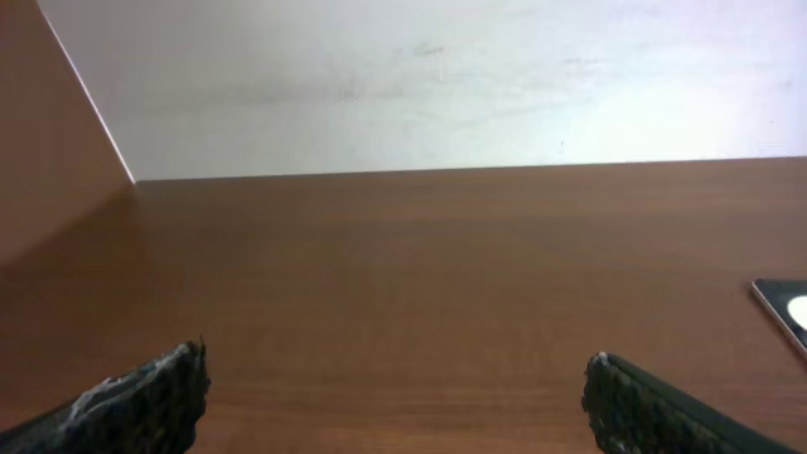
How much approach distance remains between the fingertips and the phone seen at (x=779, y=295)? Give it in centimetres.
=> 20.7 centimetres
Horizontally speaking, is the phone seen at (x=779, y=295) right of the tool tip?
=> yes
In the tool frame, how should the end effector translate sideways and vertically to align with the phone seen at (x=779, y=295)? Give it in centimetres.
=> right 31.2 centimetres, down 12.6 centimetres
